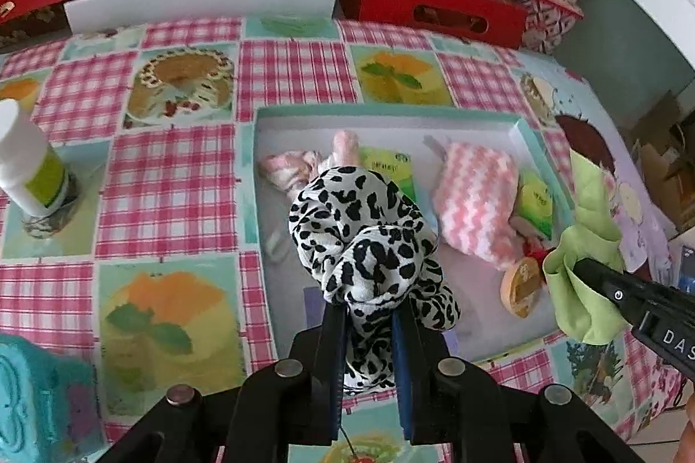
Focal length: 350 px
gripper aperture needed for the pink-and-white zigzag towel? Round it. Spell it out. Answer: Seven centimetres.
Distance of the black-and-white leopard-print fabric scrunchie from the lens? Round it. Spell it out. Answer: Ten centimetres.
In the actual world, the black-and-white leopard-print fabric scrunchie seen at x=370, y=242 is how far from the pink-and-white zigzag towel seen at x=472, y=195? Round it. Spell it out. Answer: Nineteen centimetres.
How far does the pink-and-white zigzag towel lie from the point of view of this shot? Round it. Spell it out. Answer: Twenty-seven centimetres.
